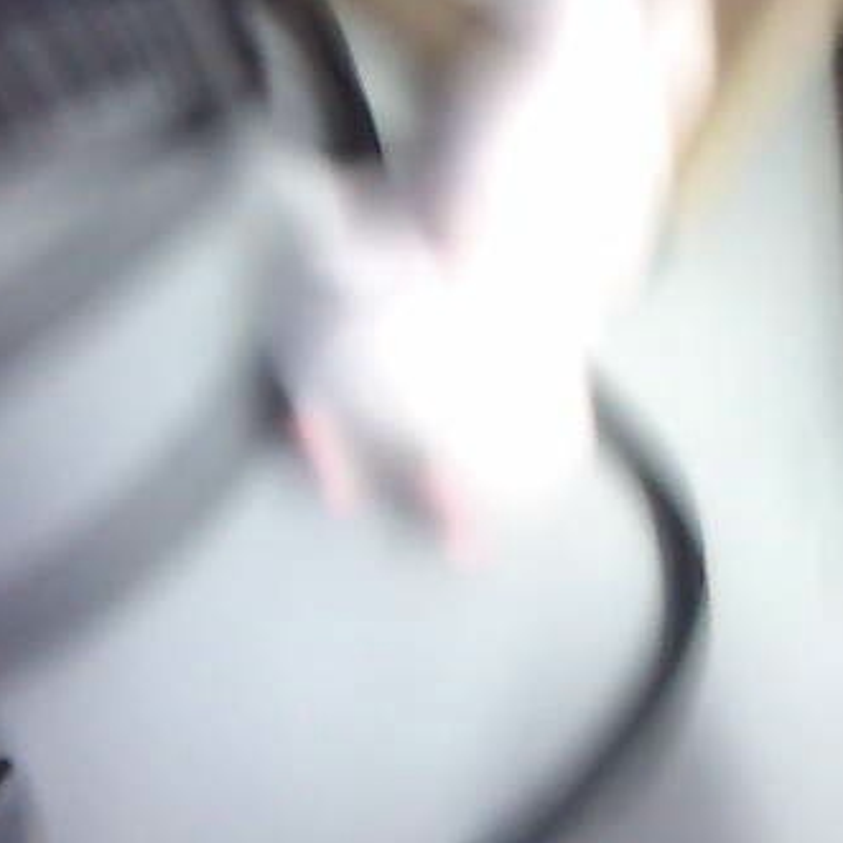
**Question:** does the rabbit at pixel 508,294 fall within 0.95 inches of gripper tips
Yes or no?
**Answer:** No

